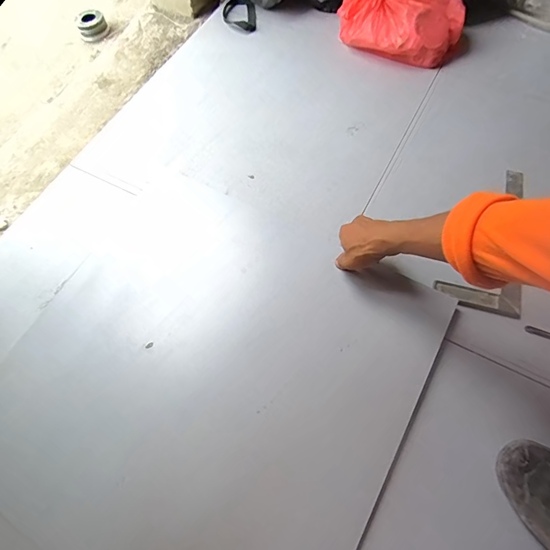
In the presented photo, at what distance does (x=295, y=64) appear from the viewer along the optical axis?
0.908 meters

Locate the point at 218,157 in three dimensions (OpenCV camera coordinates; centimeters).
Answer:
(-11.9, -24.4, 79.0)

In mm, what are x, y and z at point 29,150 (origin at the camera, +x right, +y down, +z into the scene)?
(-584, -297, 892)

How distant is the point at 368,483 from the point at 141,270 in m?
0.497

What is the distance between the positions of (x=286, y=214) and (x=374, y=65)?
46.2 centimetres

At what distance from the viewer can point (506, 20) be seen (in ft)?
3.060

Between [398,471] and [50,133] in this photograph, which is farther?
[50,133]

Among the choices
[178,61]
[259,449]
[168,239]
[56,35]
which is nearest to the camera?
[259,449]

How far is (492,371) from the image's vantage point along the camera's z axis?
0.591m

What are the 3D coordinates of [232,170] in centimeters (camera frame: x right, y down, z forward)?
(-8.8, -21.5, 77.8)

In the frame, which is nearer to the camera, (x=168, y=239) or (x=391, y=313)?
(x=391, y=313)

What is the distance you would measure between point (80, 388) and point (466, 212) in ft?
1.931

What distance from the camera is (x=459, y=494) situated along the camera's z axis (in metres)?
0.543

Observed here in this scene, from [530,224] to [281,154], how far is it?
56.1 centimetres

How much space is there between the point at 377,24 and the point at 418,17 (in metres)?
0.085

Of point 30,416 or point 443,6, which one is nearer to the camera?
point 30,416

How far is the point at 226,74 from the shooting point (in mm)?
915

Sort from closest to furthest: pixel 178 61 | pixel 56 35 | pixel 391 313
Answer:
pixel 391 313, pixel 178 61, pixel 56 35

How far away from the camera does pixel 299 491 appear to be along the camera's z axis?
0.528m

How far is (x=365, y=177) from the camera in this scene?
30.04 inches

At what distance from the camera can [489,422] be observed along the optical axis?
0.561 meters

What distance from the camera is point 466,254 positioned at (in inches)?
14.91

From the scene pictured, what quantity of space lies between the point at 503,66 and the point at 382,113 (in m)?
0.311
